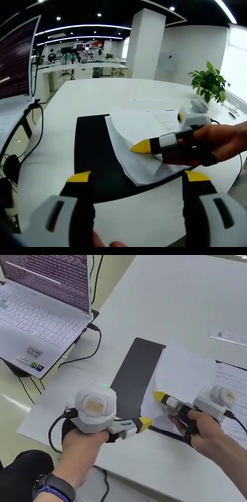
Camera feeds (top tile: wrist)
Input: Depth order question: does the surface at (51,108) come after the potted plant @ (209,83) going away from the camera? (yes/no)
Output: No.
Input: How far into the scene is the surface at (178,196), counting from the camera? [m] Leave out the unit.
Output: 0.177
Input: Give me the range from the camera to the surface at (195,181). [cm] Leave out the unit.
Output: 6.7
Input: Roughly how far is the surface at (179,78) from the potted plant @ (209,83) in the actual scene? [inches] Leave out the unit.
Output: 94.8
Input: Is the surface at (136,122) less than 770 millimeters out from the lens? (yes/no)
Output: Yes.
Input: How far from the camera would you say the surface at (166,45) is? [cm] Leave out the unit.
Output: 278.4
